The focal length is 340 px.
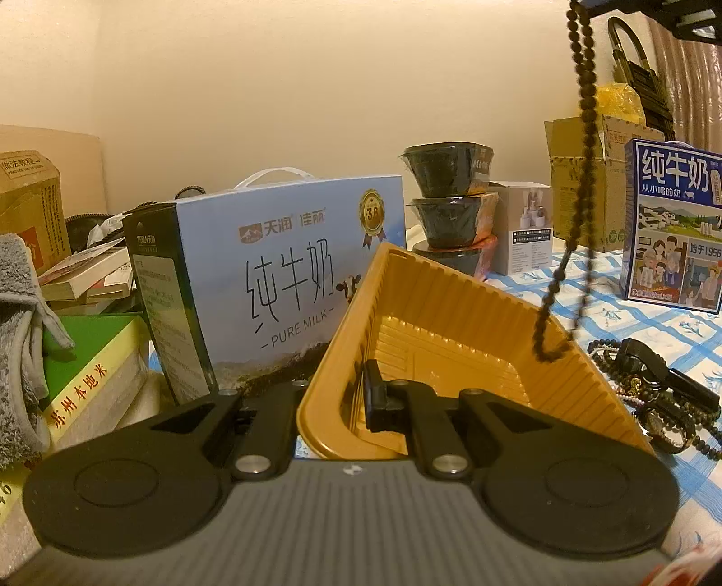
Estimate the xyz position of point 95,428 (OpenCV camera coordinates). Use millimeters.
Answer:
(-180, 101, 169)

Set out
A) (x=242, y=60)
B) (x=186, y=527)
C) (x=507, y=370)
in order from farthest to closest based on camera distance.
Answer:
(x=242, y=60), (x=507, y=370), (x=186, y=527)

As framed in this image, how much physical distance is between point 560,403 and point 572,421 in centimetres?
2.6

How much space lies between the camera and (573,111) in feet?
3.593

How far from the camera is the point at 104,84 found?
0.847 m

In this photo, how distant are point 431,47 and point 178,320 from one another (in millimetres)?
1270

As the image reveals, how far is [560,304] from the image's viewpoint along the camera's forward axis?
45.9 centimetres

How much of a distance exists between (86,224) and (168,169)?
0.354m

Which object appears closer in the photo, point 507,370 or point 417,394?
point 417,394

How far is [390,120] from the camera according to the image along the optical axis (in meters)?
1.072

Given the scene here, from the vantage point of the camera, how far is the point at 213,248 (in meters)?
0.191

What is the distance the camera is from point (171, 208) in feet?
0.553

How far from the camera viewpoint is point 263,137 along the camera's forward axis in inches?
40.66

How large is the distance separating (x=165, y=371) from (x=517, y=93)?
143.8cm

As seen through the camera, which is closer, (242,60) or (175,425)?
(175,425)

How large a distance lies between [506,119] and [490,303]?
1.140 m

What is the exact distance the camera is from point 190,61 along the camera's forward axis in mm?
893

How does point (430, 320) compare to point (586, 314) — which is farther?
point (586, 314)

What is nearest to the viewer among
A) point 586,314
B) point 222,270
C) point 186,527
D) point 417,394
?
point 186,527

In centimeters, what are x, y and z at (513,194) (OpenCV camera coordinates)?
(31.3, -17.7, 57.8)

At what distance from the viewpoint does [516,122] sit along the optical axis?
1110 millimetres

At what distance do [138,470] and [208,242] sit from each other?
0.158 m

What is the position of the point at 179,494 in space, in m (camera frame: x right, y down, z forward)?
(-0.030, 0.037, 0.045)
